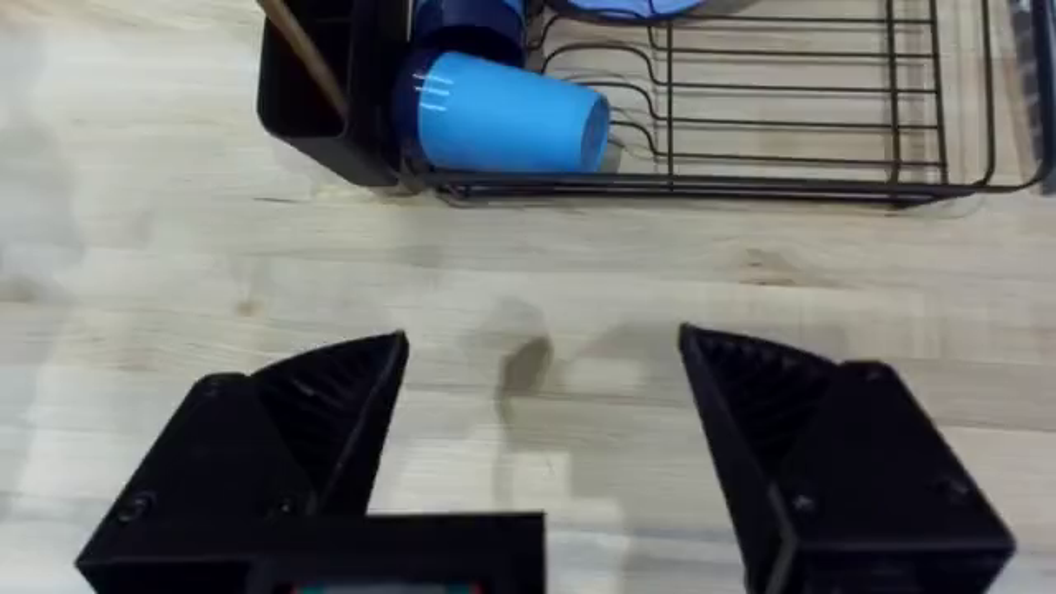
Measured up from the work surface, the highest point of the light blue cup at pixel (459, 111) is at 11.0 cm.
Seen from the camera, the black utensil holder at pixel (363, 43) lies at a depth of 34.5 cm.
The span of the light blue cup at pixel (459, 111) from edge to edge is 6.3 cm.
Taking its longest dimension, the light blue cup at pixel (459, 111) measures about 13.1 cm.
